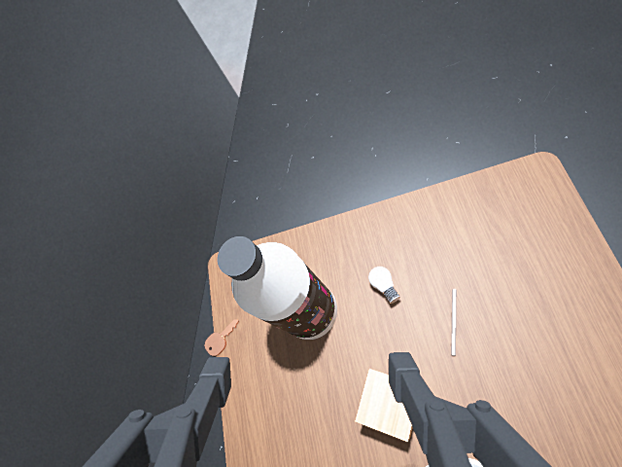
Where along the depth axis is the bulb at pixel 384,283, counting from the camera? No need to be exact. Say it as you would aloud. Forty-three centimetres.
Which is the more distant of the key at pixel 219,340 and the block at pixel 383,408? The key.
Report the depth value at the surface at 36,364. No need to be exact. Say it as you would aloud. Fifty-eight centimetres.
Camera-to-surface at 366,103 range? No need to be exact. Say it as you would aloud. Fifty-five centimetres.
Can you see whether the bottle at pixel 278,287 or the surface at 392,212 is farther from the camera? The surface at 392,212.
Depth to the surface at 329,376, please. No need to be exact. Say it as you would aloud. Forty-three centimetres.
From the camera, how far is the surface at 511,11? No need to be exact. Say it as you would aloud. Fifty-four centimetres.
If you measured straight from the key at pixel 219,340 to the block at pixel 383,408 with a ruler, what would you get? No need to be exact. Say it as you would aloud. Twenty-one centimetres.
